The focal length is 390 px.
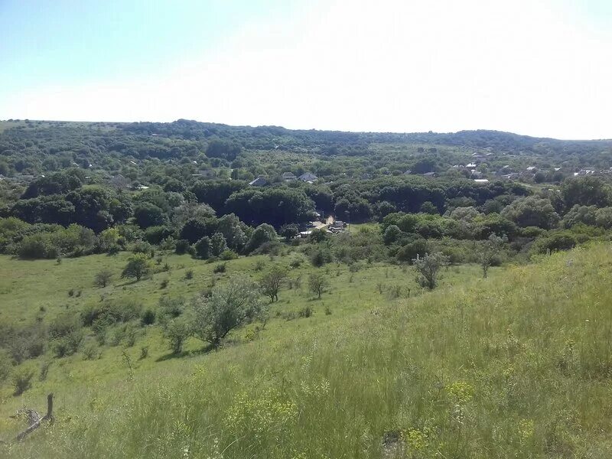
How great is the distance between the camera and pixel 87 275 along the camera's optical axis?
41469 mm

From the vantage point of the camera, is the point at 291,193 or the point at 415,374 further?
the point at 291,193

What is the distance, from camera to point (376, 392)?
4152 millimetres

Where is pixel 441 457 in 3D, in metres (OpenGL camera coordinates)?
(1.05, -1.77, -3.06)

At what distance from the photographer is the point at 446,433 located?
3.35 m

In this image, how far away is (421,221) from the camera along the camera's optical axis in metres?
50.9

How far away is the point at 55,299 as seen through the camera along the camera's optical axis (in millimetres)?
33688

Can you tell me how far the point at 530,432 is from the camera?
3113mm

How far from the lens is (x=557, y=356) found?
4352 millimetres

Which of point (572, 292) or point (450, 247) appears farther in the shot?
point (450, 247)

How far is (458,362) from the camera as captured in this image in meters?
4.82

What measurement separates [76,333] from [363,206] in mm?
56974

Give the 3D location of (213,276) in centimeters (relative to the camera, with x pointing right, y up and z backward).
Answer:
(-883, -450, -3775)

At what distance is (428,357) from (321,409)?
182cm

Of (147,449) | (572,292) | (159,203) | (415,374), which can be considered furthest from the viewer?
(159,203)

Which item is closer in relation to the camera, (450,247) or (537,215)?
(450,247)

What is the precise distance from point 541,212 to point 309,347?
5194 cm

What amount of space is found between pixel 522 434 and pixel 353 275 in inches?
1198

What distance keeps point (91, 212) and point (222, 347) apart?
192 ft

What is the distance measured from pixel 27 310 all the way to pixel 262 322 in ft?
70.7

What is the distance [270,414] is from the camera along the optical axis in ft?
12.0

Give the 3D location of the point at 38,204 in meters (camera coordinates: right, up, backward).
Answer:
(-41.85, 3.89, -61.72)

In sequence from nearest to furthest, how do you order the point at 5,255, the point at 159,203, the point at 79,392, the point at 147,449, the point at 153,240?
1. the point at 147,449
2. the point at 79,392
3. the point at 5,255
4. the point at 153,240
5. the point at 159,203
